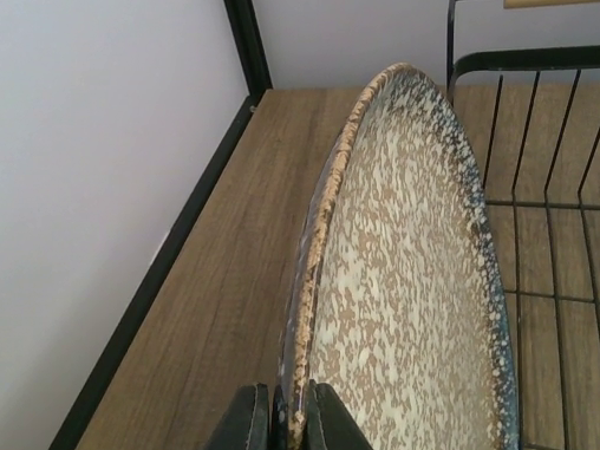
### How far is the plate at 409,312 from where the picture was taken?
16.9 cm

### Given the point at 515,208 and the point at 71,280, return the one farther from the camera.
The point at 515,208

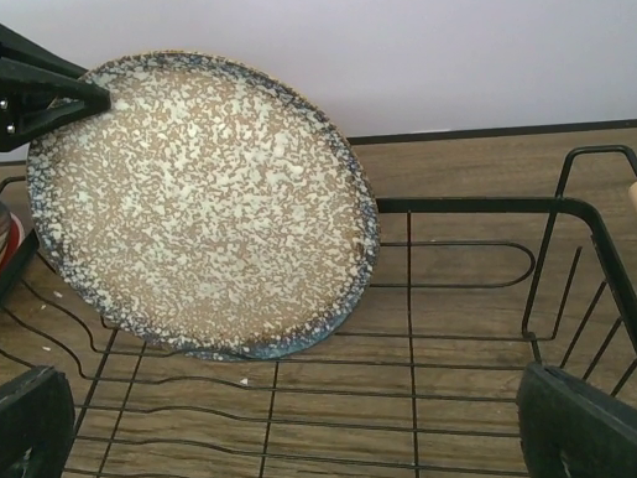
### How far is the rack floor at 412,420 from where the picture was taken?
40.6 cm

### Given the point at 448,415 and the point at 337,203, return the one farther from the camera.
The point at 448,415

